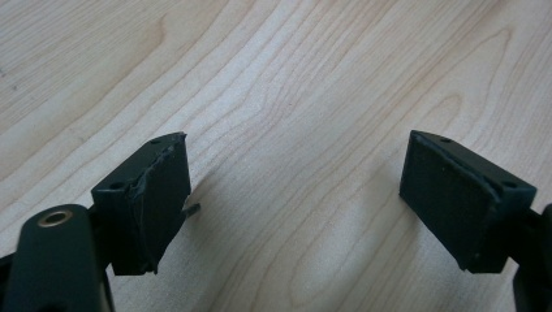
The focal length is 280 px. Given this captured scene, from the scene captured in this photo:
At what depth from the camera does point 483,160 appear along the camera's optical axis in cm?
6.6

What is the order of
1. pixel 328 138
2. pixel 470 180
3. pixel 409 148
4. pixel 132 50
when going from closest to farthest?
1. pixel 470 180
2. pixel 409 148
3. pixel 328 138
4. pixel 132 50

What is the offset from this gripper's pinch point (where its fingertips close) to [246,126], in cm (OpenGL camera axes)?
(-2.2, 1.8, -0.1)

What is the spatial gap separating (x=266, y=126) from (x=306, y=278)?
0.06m

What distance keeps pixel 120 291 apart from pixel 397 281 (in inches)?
3.49

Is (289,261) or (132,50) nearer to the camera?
(289,261)

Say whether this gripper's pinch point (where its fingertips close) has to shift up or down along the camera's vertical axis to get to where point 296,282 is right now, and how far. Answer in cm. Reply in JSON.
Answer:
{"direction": "down", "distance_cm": 3.4}

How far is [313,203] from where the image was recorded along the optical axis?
100 millimetres

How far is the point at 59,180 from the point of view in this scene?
106mm

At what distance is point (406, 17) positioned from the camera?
13.5 cm

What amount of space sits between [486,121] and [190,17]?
0.14 metres

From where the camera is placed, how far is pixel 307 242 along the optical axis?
95 millimetres

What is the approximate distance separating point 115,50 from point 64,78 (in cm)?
2.5

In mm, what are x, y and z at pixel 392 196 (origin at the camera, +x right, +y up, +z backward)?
(42, -15, -100)

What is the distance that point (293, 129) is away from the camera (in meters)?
0.11

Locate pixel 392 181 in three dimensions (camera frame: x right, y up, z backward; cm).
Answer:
(4.3, -0.9, -10.2)

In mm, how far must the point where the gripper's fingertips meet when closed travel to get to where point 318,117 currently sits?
23

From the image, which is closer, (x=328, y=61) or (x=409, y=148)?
(x=409, y=148)

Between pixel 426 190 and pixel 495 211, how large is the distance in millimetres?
23

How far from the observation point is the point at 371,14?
0.446 ft

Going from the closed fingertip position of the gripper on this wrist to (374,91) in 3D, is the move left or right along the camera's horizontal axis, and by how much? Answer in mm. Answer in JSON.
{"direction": "right", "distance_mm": 31}

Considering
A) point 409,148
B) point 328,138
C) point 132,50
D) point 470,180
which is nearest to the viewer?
point 470,180

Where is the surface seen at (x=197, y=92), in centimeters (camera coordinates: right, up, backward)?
(-3.3, 2.7, -12.1)

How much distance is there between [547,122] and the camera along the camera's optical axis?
11.0cm

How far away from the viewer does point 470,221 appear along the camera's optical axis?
0.200 ft

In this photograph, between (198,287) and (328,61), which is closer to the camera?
(198,287)

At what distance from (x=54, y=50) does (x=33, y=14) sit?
0.098ft
